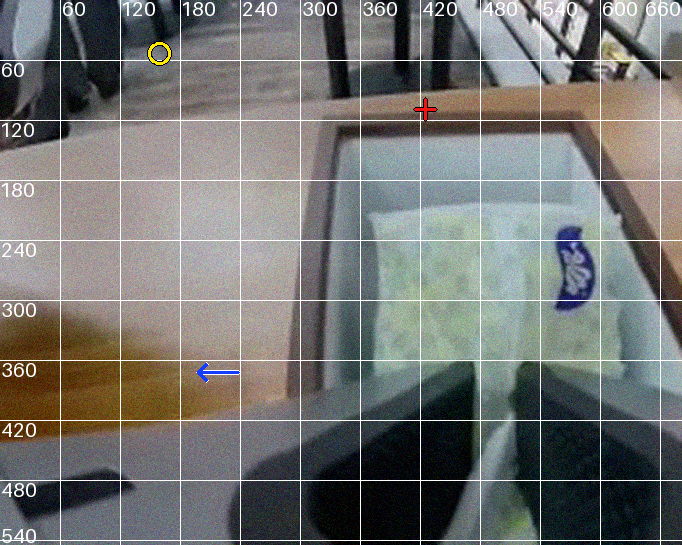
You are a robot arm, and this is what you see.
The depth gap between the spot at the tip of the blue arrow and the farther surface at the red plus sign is 3.8 inches.
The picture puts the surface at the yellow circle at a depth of 86.4 inches.
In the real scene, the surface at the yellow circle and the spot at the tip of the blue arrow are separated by 100.7 inches, point to point.
